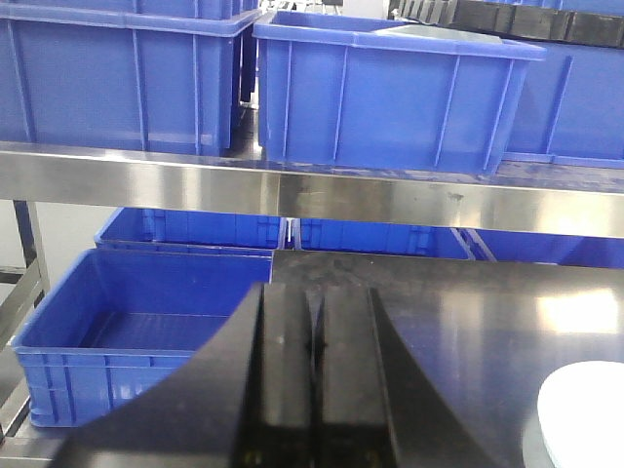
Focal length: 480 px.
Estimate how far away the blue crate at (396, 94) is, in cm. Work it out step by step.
Actual span ≈ 32.0 cm
Edge pixels: (259, 84), (516, 104)
Span in the image = √((516 − 259)² + (104 − 84)²) = 258 px
Distance from the camera = focal length × actual span / span in the image = 480 × 32.0 / 258 = 59.5 cm
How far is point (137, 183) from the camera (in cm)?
56.6
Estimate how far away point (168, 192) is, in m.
0.57
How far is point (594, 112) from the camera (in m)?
0.71
